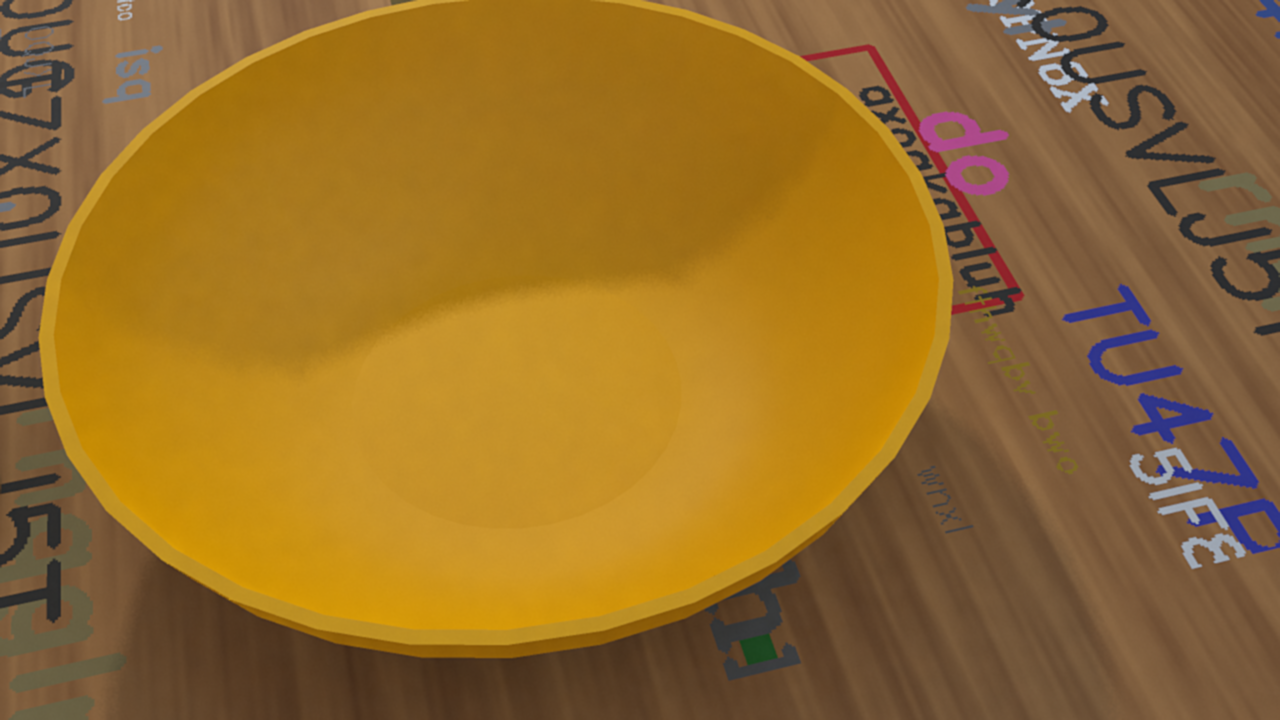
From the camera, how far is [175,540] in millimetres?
283

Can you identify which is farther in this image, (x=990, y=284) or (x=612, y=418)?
(x=990, y=284)

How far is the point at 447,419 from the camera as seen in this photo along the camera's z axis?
347mm

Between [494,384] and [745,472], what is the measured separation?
0.067m

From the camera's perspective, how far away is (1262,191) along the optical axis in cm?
40.2

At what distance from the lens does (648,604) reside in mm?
258

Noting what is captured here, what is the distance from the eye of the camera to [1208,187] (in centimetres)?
40.3

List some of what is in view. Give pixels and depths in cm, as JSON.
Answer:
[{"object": "bowl", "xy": [496, 323], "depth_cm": 36.8}]

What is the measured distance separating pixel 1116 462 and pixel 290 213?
21.1 cm

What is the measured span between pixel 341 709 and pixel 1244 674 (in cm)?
18.8

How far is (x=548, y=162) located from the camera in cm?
38.9

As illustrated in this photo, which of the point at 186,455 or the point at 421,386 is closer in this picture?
the point at 186,455

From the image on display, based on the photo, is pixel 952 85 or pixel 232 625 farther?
pixel 952 85

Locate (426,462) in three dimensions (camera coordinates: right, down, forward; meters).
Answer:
(-0.049, 0.024, 0.339)

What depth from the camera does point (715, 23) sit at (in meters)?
0.370

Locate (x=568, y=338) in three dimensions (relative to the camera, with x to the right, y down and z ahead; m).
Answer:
(-0.018, -0.005, 0.364)

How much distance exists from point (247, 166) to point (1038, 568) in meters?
0.213

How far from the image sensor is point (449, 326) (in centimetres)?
36.7
